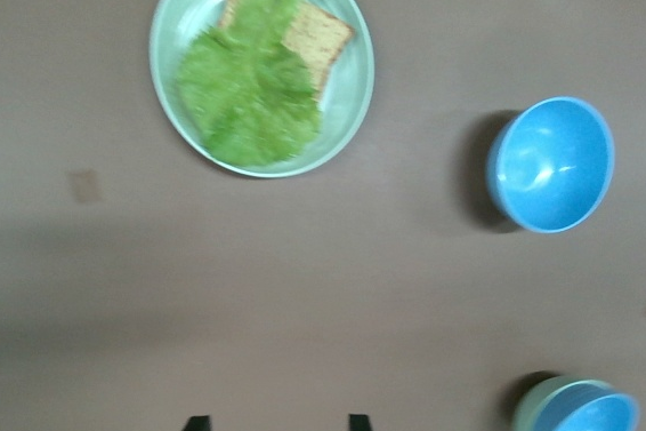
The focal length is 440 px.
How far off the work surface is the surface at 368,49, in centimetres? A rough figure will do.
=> 2
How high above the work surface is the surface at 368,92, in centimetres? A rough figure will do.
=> 2
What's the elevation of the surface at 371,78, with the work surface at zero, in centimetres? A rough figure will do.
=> 2
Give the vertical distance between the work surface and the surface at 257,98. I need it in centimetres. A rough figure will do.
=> 3
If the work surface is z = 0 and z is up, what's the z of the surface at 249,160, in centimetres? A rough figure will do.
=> 3
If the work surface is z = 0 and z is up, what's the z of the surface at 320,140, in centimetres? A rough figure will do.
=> 2
